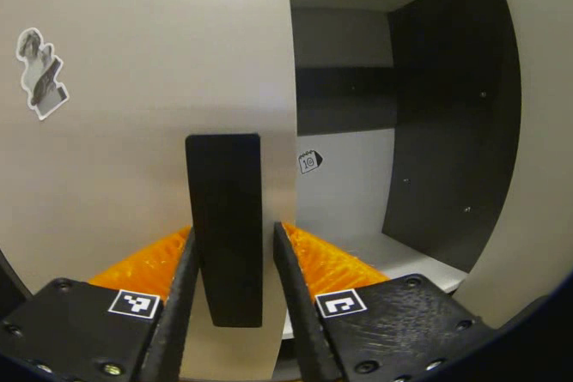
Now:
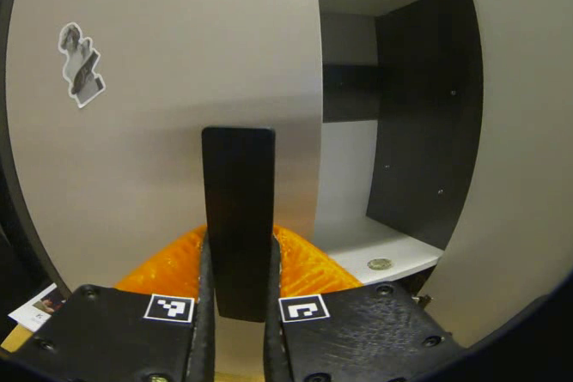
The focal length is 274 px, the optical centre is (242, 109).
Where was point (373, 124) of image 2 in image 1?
[389, 132]
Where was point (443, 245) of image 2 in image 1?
[468, 267]
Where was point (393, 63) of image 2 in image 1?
[411, 63]
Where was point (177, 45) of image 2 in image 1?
[135, 41]
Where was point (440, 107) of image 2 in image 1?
[467, 112]
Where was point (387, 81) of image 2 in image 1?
[405, 84]
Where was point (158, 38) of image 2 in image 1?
[113, 33]
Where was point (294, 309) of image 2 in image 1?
on the gripper
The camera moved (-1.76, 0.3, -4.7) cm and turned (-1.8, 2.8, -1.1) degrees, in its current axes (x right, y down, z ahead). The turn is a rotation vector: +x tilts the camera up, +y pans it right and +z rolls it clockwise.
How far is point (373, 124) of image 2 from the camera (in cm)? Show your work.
Match in image 1: (389, 132)
Lens distortion: too large to triangulate
Depth by eye ≈ 46.8 cm
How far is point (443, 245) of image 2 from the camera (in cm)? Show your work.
Match in image 1: (468, 267)
Lens distortion: too large to triangulate
Depth by eye ≈ 24.8 cm
